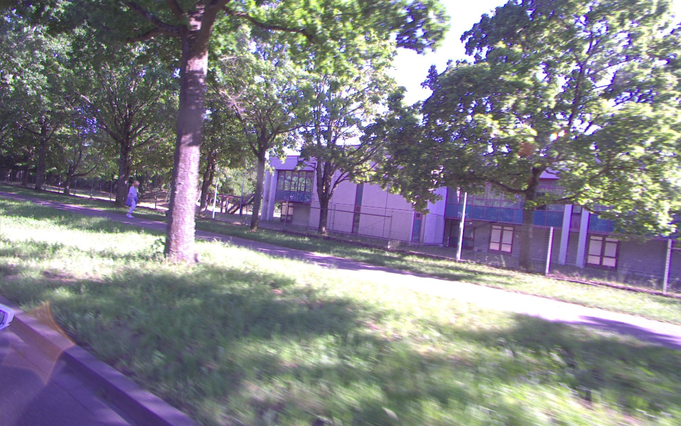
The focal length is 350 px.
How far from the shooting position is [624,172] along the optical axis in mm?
11362

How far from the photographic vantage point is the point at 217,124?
67.8 ft

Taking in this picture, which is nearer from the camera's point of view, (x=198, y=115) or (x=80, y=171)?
(x=198, y=115)

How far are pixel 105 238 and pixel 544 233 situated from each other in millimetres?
30772

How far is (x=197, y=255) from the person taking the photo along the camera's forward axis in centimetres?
810

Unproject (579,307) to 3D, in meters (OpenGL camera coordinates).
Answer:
(5.00, -1.72, -7.38)

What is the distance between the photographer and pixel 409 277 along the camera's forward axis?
28.6 feet

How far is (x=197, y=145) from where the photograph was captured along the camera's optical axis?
6466mm

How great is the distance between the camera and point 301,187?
4167 cm

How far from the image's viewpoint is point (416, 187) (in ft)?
38.3

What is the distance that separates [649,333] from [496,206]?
2825cm

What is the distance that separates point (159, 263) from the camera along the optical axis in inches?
245

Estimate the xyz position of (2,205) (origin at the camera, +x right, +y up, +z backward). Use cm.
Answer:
(-1435, 71, -1480)

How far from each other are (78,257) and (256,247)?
201 inches

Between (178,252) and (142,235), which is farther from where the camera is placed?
(142,235)

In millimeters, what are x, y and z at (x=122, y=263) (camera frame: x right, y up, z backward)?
(-3890, -691, -6188)

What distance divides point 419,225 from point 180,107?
2429 cm

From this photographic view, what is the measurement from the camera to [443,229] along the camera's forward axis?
32382 millimetres

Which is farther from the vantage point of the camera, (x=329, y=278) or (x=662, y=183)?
(x=662, y=183)

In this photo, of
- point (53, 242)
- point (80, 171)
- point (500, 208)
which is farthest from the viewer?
point (80, 171)

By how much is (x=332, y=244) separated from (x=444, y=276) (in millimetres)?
6701

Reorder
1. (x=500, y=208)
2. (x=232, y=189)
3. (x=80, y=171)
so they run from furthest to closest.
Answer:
(x=232, y=189) > (x=80, y=171) > (x=500, y=208)

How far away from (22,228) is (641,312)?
1561 centimetres
